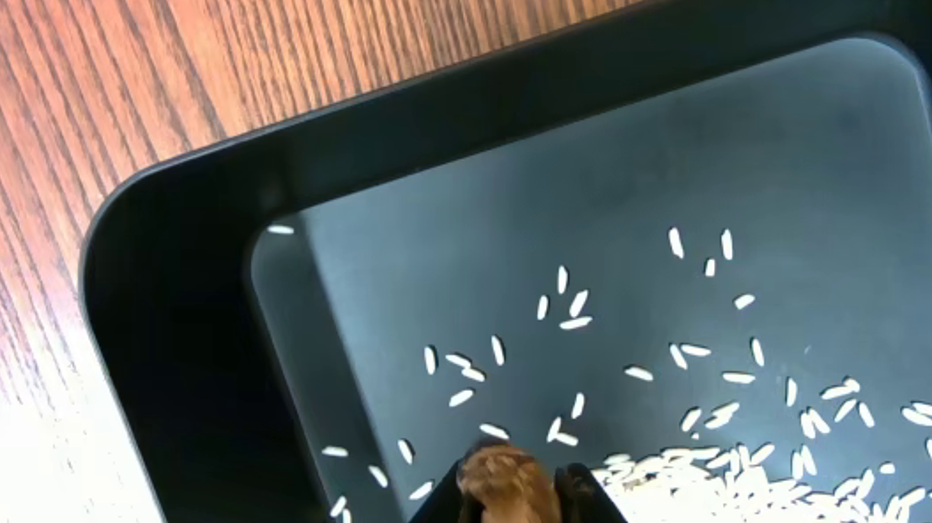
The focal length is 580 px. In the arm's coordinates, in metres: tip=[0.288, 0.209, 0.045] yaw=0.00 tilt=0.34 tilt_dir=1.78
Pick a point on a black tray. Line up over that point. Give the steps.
Black tray: at (179, 223)
Where the gripper would land: (515, 489)
Gap right in the image ≈ -0.077 m
Gap up in the image ≈ 0.043 m
Image right, in the arm's axes = (cos(yaw), sin(yaw)) = (cos(0.00), sin(0.00)) = (1.000, 0.000)
Image up, in the arm's axes = (-sin(yaw), cos(yaw)) = (0.000, 1.000)
Move = gap right × image right + gap up × image up = -0.077 × (1.000, 0.000) + 0.043 × (0.000, 1.000) = (-0.077, 0.043) m
New position = tip + move = (0.288, 0.209) + (-0.077, 0.043) = (0.211, 0.252) m
Distance to move = √((-0.077)² + 0.043²) = 0.088 m
Lined up before the move (within 0.02 m)? 0.088 ≥ 0.02, so no
